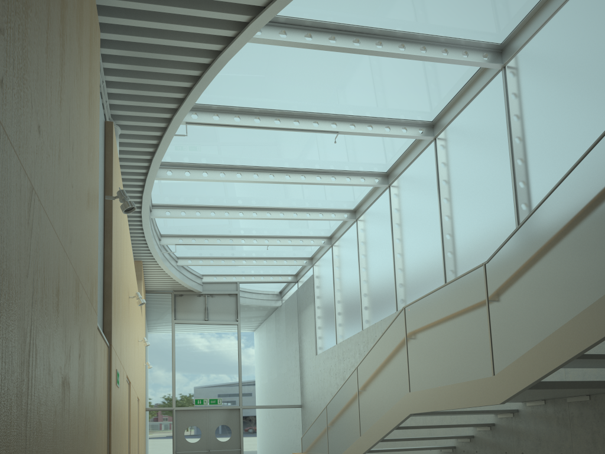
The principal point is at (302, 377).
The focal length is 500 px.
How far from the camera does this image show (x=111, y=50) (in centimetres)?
521

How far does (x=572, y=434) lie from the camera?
5.45 meters

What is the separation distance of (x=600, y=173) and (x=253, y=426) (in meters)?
12.9

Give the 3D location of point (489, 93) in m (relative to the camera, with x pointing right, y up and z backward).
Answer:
(2.55, 3.87, -6.84)

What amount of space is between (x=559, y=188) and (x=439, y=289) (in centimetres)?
168

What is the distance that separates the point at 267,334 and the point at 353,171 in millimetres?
7140

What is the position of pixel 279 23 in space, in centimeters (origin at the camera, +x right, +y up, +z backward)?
(-26, 401, -570)

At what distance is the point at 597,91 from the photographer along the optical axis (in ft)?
16.9

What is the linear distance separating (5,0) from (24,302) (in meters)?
0.81

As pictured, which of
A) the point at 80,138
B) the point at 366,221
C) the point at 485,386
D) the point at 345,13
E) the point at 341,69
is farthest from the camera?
the point at 366,221

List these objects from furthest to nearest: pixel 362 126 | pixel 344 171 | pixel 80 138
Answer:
pixel 344 171 → pixel 362 126 → pixel 80 138

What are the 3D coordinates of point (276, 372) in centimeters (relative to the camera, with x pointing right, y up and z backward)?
(-83, 15, -1578)

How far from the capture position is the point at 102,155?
435cm

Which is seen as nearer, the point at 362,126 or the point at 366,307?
the point at 362,126

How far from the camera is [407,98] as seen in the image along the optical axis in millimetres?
7396

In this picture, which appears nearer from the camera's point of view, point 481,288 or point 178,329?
point 481,288

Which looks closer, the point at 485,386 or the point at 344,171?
the point at 485,386

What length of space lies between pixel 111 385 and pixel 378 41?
5.16m

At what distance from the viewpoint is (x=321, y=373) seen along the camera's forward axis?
13.9m

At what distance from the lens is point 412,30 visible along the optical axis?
6.03m

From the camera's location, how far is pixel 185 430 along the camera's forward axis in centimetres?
1488

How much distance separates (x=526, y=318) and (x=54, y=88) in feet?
11.2

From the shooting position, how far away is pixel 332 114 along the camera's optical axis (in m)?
7.60
